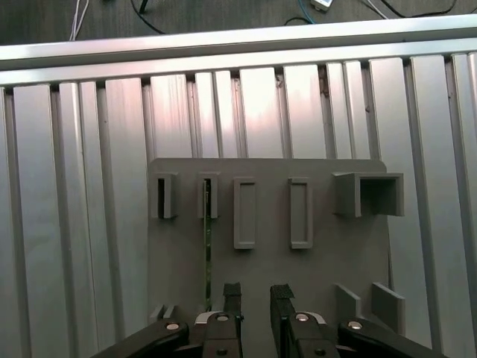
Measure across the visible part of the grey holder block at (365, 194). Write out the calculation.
Physical size ≈ 5.0 cm
Edges: (335, 195), (402, 193)
Apparent size = √((402 - 335)² + (195 - 193)²) = 67 px
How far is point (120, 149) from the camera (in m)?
0.26
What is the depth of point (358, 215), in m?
0.22
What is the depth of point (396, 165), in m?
0.27
